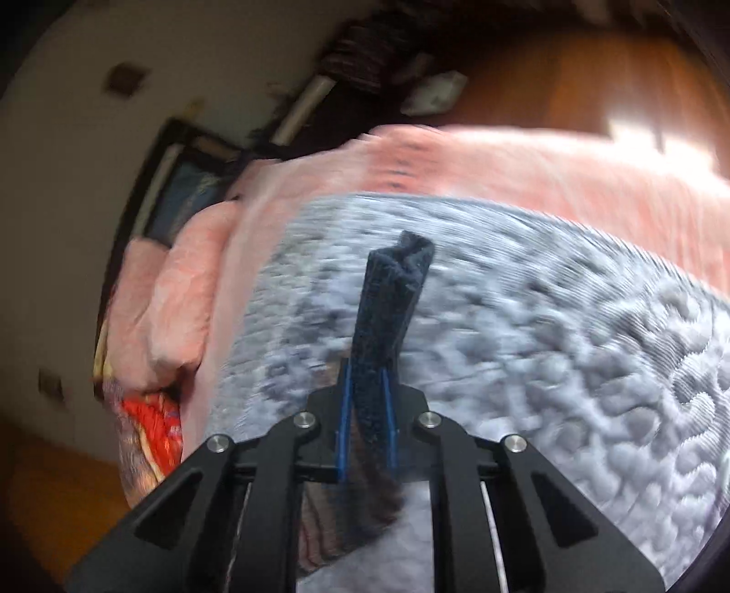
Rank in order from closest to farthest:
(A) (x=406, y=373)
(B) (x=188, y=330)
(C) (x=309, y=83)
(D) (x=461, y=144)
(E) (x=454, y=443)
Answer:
(E) (x=454, y=443) < (A) (x=406, y=373) < (D) (x=461, y=144) < (B) (x=188, y=330) < (C) (x=309, y=83)

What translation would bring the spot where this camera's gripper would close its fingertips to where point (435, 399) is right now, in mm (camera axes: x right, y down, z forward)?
(43, 27, 41)

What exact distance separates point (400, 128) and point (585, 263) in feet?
0.975

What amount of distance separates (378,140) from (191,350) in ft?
2.221

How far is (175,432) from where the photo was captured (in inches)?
30.54

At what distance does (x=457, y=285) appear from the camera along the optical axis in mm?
187

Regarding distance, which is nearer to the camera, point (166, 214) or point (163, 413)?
point (163, 413)

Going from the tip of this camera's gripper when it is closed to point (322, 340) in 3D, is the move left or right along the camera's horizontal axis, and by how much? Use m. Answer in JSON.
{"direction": "left", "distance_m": 0.046}

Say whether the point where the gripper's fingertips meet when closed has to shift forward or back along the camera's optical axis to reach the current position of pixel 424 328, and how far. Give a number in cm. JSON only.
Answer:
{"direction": "forward", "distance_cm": 6.7}

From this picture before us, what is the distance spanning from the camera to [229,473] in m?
0.058

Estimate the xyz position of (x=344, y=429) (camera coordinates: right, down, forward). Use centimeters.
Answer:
(-0.7, 3.9, 8.0)

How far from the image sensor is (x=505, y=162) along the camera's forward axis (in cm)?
19.6

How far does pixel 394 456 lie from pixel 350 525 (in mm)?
175

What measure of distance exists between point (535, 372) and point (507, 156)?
18.0 centimetres

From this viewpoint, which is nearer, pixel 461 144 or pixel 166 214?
pixel 461 144

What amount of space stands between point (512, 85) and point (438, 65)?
571 millimetres

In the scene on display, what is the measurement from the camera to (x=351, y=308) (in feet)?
0.848

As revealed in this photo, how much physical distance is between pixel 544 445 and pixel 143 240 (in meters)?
1.220

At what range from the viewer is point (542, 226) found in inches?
6.08

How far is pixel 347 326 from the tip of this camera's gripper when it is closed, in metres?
0.126

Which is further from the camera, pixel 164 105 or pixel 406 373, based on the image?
pixel 164 105

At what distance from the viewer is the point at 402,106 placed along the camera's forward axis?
1197mm

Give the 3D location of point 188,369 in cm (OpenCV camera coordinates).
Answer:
(-49.7, 18.9, 65.1)

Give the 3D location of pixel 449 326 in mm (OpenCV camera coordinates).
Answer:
(55, 17, 182)

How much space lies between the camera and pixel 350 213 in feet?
1.071

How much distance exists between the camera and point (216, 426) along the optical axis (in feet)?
1.419

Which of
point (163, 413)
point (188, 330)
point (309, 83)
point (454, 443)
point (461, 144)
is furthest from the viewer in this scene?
point (309, 83)
